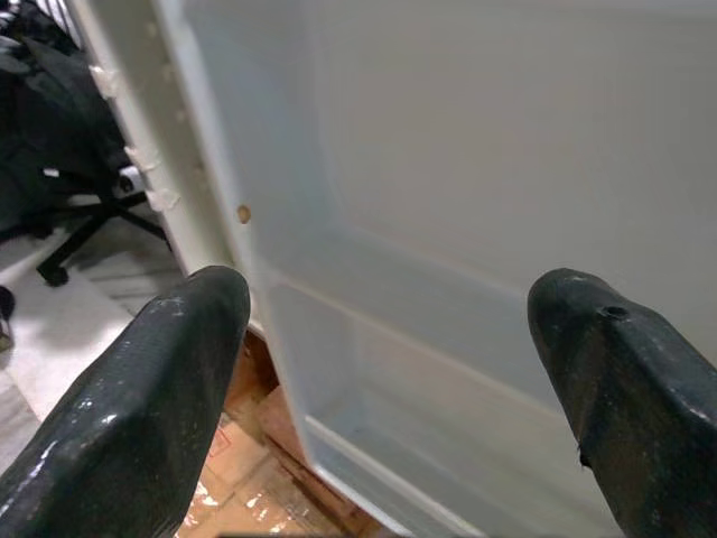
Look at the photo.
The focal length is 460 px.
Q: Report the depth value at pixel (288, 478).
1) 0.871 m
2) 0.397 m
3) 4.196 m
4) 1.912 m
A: 1) 0.871 m
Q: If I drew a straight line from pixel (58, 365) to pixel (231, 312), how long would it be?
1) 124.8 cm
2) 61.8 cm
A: 1) 124.8 cm
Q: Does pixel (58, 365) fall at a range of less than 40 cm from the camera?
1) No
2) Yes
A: 1) No
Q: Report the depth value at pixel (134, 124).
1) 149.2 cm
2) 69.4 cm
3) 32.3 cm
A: 2) 69.4 cm
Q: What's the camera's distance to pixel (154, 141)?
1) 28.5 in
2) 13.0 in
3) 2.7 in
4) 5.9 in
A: 1) 28.5 in
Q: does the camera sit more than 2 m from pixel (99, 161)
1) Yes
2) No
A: 2) No
